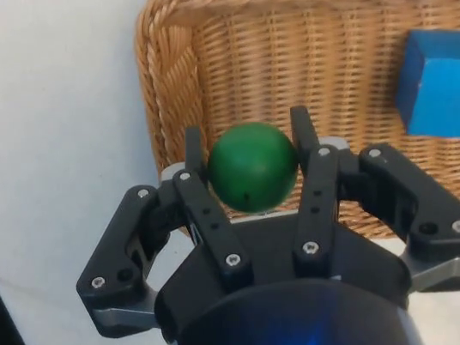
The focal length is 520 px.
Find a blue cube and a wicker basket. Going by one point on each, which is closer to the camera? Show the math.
Blue cube: at (431, 83), depth ≈ 30.5 cm
Wicker basket: at (167, 102), depth ≈ 33.9 cm
Depths: 30.5 < 33.9
Answer: blue cube
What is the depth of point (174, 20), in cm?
31.1
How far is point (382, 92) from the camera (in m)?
0.365
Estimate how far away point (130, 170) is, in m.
0.450
